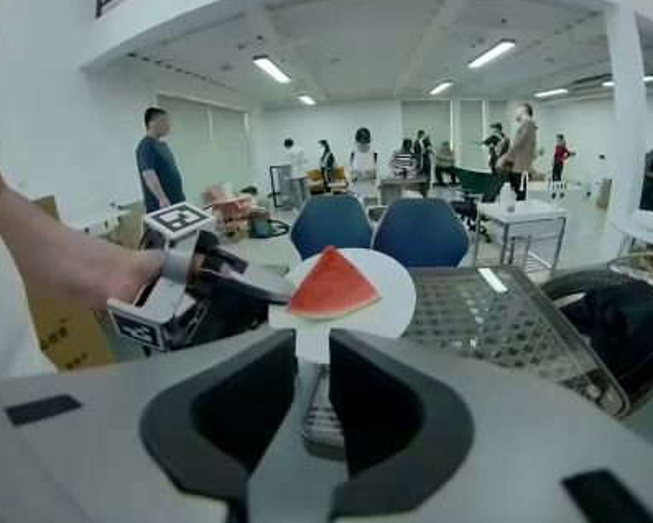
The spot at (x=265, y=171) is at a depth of 6.2 metres.
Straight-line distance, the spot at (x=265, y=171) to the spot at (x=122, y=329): 6.6 metres.
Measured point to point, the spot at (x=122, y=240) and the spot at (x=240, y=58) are 3.2 metres apart.
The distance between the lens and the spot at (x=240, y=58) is 3.0 metres.
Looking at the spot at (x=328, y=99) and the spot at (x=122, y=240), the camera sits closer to the spot at (x=122, y=240).
